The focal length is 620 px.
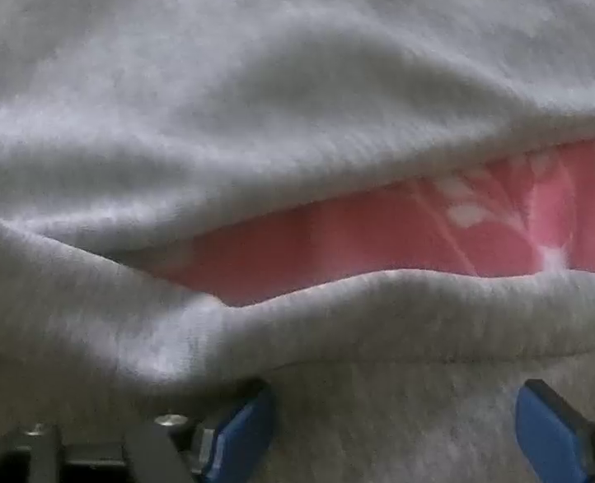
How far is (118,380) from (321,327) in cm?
5.0

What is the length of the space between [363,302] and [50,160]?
0.090m

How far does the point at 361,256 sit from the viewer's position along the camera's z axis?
176 millimetres

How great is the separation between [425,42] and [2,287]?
0.161m

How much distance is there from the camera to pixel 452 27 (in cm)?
22.3

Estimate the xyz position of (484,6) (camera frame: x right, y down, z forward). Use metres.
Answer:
(0.075, -0.099, 0.236)

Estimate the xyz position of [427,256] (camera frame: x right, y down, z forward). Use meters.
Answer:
(0.039, 0.004, 0.183)

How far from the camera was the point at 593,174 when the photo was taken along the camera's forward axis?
0.718ft

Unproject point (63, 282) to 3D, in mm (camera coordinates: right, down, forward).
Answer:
(-52, 9, 131)

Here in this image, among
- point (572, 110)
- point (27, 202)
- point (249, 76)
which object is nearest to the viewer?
point (27, 202)

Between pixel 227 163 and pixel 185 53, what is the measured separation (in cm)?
4.5

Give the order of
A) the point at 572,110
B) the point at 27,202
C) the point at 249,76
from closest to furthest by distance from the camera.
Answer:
the point at 27,202 → the point at 249,76 → the point at 572,110

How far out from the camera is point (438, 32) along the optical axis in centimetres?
21.8

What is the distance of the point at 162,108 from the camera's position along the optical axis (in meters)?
0.173

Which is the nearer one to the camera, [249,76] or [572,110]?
[249,76]

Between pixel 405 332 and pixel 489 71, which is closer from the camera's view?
pixel 405 332

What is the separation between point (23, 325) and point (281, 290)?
0.227 feet

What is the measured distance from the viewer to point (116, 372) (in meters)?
0.133

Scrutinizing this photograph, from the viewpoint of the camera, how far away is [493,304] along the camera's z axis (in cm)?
16.3

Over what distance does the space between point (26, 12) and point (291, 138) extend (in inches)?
3.94

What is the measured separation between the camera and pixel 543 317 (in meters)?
0.169

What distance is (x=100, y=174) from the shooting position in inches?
6.19

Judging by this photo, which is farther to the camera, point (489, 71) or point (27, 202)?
point (489, 71)
